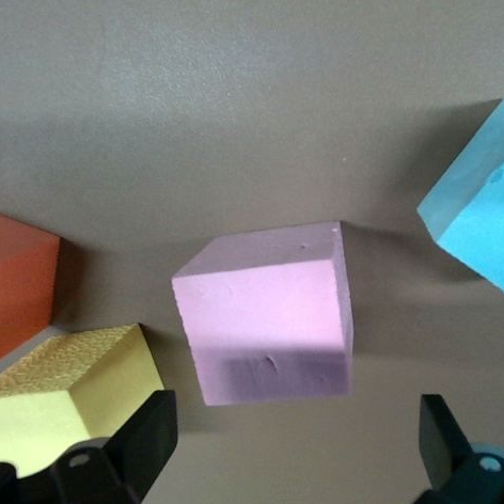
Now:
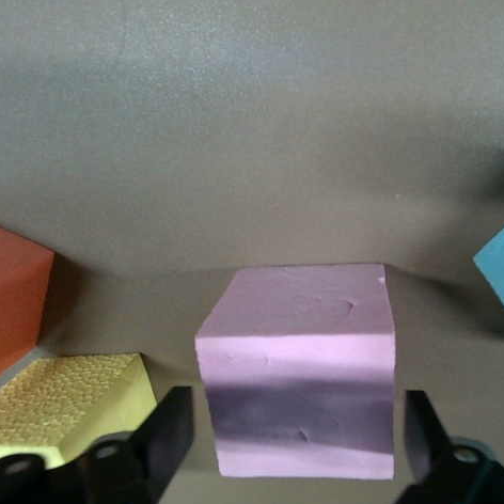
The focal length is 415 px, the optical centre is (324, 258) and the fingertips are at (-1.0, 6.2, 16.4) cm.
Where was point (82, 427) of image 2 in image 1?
[88, 377]
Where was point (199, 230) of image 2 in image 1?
[180, 205]
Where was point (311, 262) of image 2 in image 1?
[277, 225]
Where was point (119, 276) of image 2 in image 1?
[116, 253]
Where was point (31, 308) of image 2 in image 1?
[40, 286]
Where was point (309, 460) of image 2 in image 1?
[279, 384]
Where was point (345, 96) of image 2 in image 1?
[291, 77]
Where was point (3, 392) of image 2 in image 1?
[22, 361]
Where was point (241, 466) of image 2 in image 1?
[223, 394]
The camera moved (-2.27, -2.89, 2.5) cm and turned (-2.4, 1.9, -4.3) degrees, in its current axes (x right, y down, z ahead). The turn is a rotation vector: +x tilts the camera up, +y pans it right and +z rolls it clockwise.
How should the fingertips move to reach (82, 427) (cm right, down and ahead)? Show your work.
Same point in image 1: (88, 377)
Lens distortion: small
Without the rotation = (88, 377) rotated by (2.4, -1.9, 4.3) degrees = (64, 342)
Disparity in y = 342 - 427 = -85 px
Pixels from centre = 342 - 258 = 84 px
Depth = (focal length · move down - pixels from centre · move ahead) / disparity = (415 · (-2.89) - 84 · 2.5) / (-85) = (-1199.35 - 210) / (-85) = -1409.35 / (-85) = 16.6 cm
Right of the camera = (x - centre x) · depth / focal length = (82 - 324) · 16.6 / 415 = -9.7 cm
Down from the camera = (y - centre y) · depth / focal length = (427 - 258) · 16.6 / 415 = 6.8 cm
Offset = (right, down, depth) - fingertips = (-9.7, 6.8, 16.6) - (-1.0, 6.2, 16.4) = (-8.7, 0.6, 0.2) cm
Between the fingers? no
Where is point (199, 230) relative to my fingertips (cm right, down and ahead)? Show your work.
Same point in image 1: (180, 205)
Lens distortion: small
Without the rotation = (180, 205) rotated by (2.4, -1.9, 4.3) degrees = (169, 175)
Disparity in y = 175 - 230 = -55 px
Pixels from centre = 175 - 258 = -83 px
Depth = (focal length · move down - pixels from centre · move ahead) / disparity = (415 · (-2.89) - (-83) · 2.5) / (-55) = (-1199.35 - (-207.5)) / (-55) = -991.85 / (-55) = 18.0 cm
Right of the camera = (x - centre x) · depth / focal length = (199 - 324) · 18.0 / 415 = -5.4 cm
Down from the camera = (y - centre y) · depth / focal length = (230 - 258) · 18.0 / 415 = -1.2 cm
Offset = (right, down, depth) - fingertips = (-5.4, -1.2, 18.0) - (-1.0, 6.2, 16.4) = (-4.4, -7.4, 1.6) cm
Between the fingers? no
